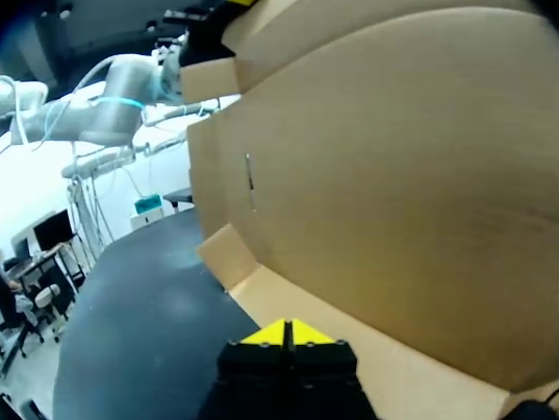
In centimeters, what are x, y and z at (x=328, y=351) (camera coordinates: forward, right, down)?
(7.1, 1.9, 5.5)

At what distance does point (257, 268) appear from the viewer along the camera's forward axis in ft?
0.63

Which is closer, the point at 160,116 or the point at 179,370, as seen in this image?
the point at 179,370

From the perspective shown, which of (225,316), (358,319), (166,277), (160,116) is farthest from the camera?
(160,116)

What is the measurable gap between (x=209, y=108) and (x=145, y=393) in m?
1.40

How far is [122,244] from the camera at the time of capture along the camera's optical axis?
40.2cm

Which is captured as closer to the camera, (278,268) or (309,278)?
(309,278)

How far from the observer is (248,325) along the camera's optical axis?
123 mm

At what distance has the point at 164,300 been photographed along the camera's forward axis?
16.4cm

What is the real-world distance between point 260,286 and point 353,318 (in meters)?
0.08

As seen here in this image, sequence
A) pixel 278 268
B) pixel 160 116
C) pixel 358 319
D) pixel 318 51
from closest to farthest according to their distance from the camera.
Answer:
pixel 318 51 < pixel 358 319 < pixel 278 268 < pixel 160 116

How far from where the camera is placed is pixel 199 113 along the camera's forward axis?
1.19m

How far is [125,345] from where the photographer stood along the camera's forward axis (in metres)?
0.11

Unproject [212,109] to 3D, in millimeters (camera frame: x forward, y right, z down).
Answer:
(1229, -416, -639)

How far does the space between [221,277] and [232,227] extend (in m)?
0.05

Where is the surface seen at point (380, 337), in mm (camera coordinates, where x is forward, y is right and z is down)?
(95, 55, 68)

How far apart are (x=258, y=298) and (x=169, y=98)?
1.288 ft

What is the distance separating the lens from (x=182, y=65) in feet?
0.71

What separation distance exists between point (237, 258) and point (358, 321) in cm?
11.6

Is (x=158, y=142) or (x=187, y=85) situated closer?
(x=187, y=85)

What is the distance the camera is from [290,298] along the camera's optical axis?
0.471ft

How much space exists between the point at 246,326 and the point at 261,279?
0.179ft

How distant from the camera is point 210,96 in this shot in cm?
15.3
